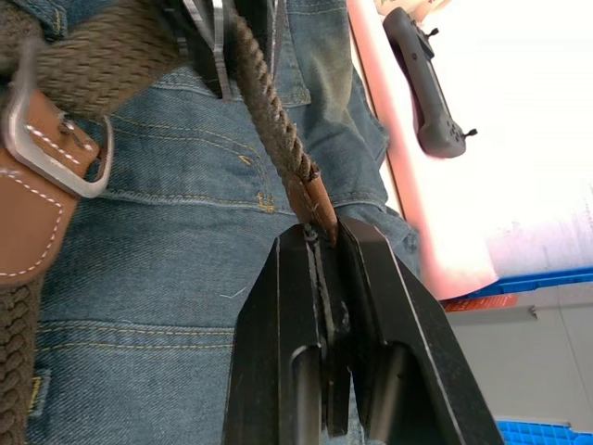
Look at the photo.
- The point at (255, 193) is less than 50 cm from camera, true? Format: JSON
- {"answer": true}
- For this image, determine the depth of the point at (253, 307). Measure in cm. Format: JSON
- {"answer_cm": 6.3}
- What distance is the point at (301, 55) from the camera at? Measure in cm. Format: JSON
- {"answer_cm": 32.0}
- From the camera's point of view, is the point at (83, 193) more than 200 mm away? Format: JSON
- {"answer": false}
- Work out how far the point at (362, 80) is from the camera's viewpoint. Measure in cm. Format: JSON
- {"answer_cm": 47.2}
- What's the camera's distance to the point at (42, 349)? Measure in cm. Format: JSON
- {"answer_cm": 13.1}
